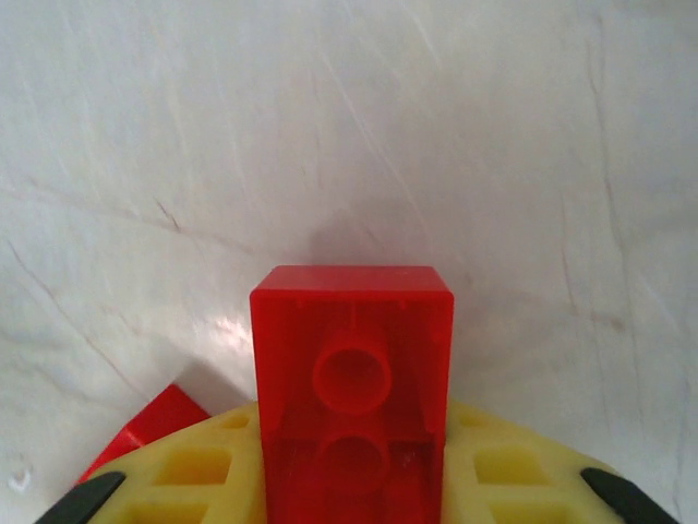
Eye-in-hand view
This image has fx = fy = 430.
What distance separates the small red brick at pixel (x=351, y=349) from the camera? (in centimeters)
I'd estimate 6.2 cm.

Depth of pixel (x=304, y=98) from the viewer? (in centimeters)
The depth is 8.6 cm.

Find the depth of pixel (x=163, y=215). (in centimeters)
9.6 cm.

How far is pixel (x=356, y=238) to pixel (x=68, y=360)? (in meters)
Estimated: 0.082 m.

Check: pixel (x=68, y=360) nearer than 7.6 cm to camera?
no

